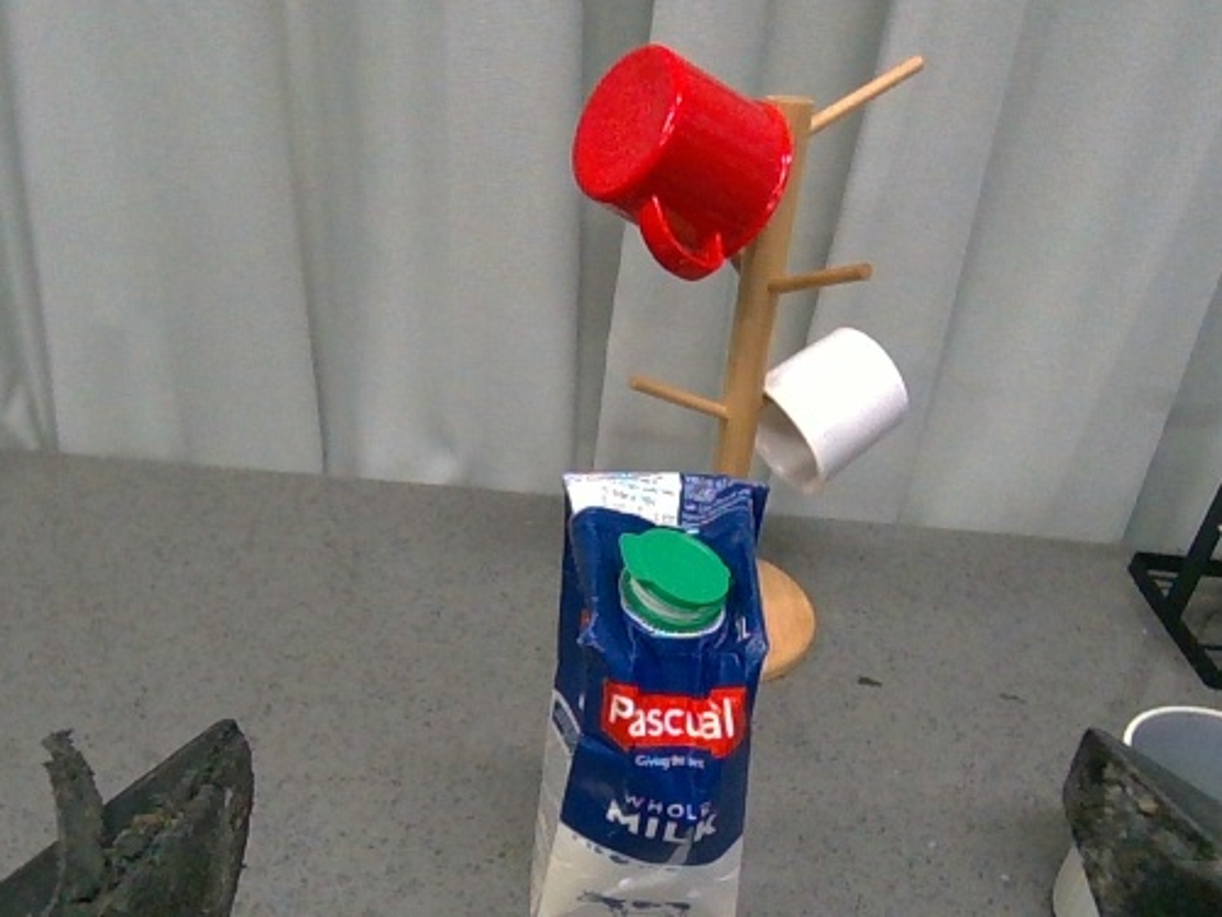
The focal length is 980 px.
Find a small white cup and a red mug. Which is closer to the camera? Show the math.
Small white cup: at (837, 394), depth ≈ 50.9 cm
Red mug: at (685, 155), depth ≈ 39.4 cm
Compare the depths: 39.4 < 50.9
Closer to the camera: red mug
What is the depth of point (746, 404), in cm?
50.9
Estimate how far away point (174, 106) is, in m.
0.591
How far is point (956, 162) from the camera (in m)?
0.566
